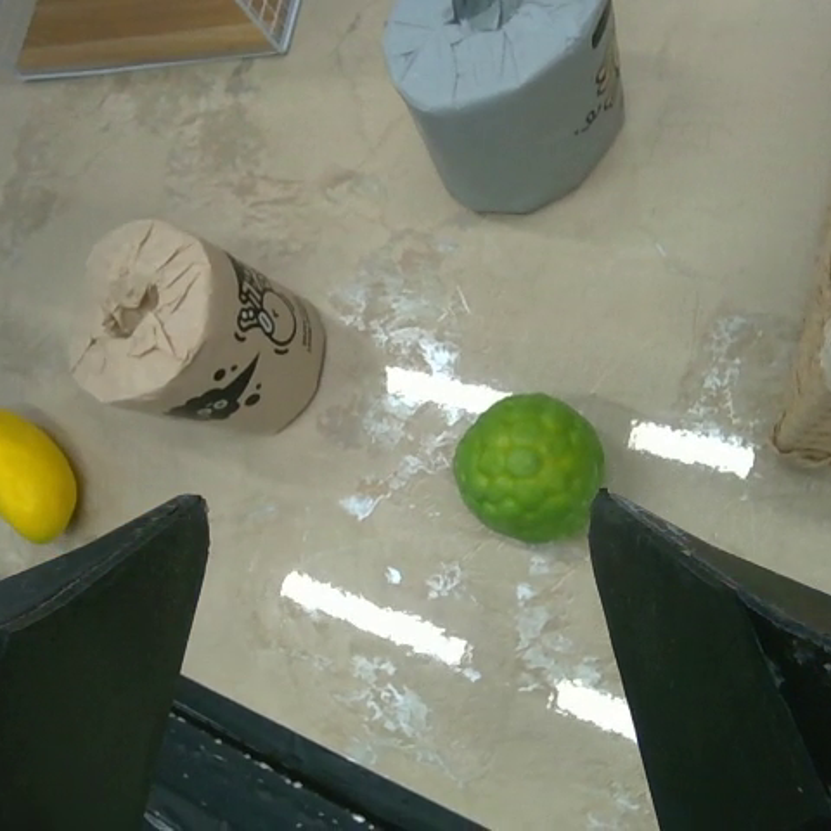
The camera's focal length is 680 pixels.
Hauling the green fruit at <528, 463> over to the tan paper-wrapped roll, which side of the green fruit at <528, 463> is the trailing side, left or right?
right
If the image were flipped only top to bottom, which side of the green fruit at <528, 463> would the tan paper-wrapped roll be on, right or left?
left
